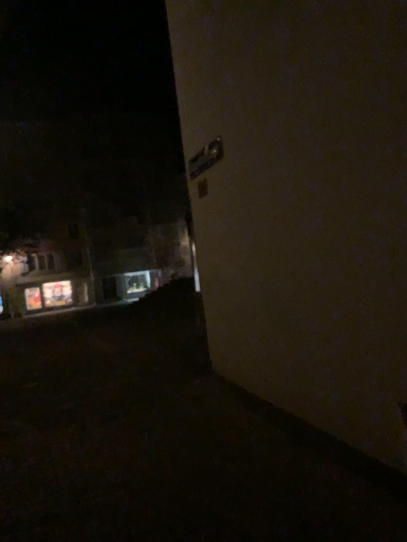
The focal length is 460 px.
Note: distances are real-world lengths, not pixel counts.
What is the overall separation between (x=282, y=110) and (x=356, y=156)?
0.84 metres

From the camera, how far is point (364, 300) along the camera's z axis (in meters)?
2.65

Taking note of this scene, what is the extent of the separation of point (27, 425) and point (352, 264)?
371cm

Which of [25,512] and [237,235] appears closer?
[25,512]

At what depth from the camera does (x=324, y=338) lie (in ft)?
10.1

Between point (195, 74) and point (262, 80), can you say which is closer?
point (262, 80)

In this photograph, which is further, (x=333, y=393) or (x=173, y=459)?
(x=173, y=459)

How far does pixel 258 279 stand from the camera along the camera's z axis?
3826 mm

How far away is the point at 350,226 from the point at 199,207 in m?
2.39

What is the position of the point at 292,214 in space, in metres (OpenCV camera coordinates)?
(0.64, -0.36, 3.24)

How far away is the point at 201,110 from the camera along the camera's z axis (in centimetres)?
457

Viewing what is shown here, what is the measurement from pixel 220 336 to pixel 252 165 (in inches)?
75.8

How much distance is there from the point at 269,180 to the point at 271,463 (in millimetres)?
2041

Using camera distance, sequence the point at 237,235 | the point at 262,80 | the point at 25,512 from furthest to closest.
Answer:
1. the point at 237,235
2. the point at 262,80
3. the point at 25,512

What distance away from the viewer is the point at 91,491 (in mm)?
3156

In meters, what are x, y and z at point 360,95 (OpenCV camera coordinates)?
(0.85, -0.92, 2.47)

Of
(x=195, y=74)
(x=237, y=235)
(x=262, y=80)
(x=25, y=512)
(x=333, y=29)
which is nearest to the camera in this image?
(x=333, y=29)

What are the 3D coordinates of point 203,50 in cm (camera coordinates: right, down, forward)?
(1, -202, 431)

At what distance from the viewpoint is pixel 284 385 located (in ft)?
11.9

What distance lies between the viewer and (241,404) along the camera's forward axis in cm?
435

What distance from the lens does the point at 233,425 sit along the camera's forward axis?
3891 mm

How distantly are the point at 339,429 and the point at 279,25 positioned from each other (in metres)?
2.74

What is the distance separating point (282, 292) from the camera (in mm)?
3506
